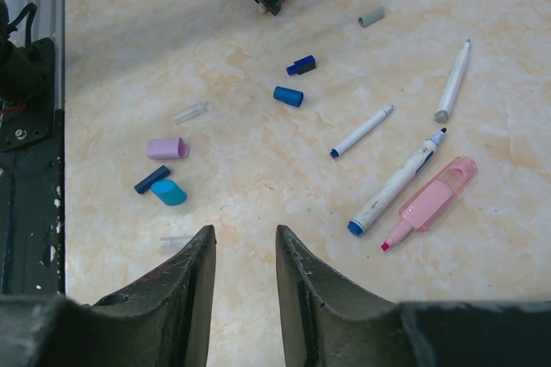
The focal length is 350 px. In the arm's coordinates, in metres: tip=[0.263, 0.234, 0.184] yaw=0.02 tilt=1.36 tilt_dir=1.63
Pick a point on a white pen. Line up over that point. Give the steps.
White pen: pixel (446, 101)
Spot straight below the gripper: (284, 301)
Offset right in the picture ≈ 0.171 m
Offset up in the picture ≈ 0.181 m
Picture right, in the arm's axes = (cos(yaw), sin(yaw)) = (cos(0.02), sin(0.02)) = (1.000, 0.020)
Picture up, in the arm's axes = (-sin(yaw), cos(yaw)) = (-0.020, 1.000)
Move = offset right · picture right + offset up · picture up = 0.171 · (1.000, 0.020) + 0.181 · (-0.020, 1.000) = (0.167, 0.184) m
Goal = tip + move = (0.263, 0.234) + (0.167, 0.184) = (0.430, 0.418) m
Length of the move = √(0.167² + 0.184²) = 0.248 m
Lined up before moving (within 0.02 m)? 0.248 ≥ 0.02, so no
